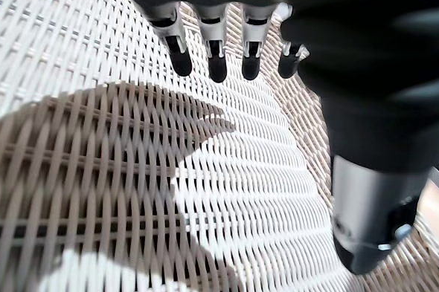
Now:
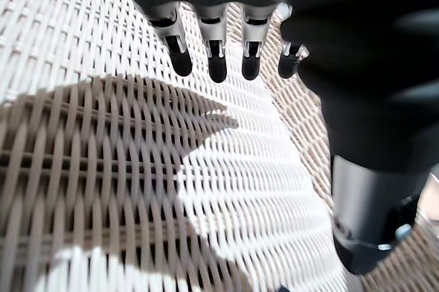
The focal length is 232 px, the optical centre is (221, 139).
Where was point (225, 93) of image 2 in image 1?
[226, 96]
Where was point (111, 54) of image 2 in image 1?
[117, 59]
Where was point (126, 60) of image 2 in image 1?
[131, 65]
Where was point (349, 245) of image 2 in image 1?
on the gripper
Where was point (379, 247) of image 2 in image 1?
on the gripper
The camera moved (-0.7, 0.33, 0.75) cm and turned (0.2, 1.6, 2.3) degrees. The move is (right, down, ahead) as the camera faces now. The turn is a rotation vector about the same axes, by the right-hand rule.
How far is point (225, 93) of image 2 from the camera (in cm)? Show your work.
Same point in image 1: (226, 96)
Lens distortion: small
Corrected for the turn = (226, 96) rotated by (-0.2, -1.6, -2.3) degrees = (218, 97)
Shift in x = 218 - 225 = -7 px, too small to triangulate
Estimated depth ≈ 21.2 cm
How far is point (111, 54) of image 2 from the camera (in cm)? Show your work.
Same point in image 1: (117, 59)
Lens distortion: small
Corrected for the turn = (117, 59) rotated by (-0.2, -1.6, -2.3) degrees = (106, 63)
Shift in y = 63 - 54 = 9 px, too small to triangulate
Estimated depth ≈ 14.4 cm
